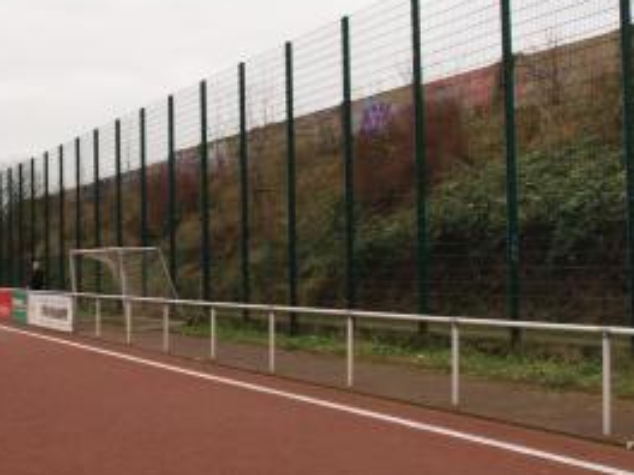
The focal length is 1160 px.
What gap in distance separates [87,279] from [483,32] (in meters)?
18.4

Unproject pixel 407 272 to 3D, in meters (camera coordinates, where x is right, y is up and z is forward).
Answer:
(1.40, -0.55, 18.70)

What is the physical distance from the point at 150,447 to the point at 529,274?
907 cm

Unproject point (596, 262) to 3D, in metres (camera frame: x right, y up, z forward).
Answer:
(3.52, -0.32, 15.34)

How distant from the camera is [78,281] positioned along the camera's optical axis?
33.0m

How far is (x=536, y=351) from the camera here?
572 inches

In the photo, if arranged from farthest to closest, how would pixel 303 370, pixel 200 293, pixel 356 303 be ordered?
pixel 200 293 → pixel 356 303 → pixel 303 370

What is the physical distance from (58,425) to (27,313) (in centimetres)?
1773

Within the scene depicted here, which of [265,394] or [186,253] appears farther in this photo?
[186,253]

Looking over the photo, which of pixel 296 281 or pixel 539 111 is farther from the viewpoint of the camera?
pixel 296 281

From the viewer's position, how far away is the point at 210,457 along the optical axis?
8182 millimetres

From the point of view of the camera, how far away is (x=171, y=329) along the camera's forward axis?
23.3 m

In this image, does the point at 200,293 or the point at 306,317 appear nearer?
the point at 306,317

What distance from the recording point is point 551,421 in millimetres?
10205

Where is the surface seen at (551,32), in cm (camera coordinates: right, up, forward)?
(297, 263, 1540)

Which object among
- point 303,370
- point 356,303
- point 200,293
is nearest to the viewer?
point 303,370

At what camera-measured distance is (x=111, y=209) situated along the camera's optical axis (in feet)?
102

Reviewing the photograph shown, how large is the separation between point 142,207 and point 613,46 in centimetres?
1490

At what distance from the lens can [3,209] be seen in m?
42.3

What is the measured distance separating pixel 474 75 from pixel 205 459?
410 inches

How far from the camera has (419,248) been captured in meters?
16.8

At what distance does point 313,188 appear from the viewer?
73.3 ft

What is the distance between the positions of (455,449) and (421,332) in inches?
313
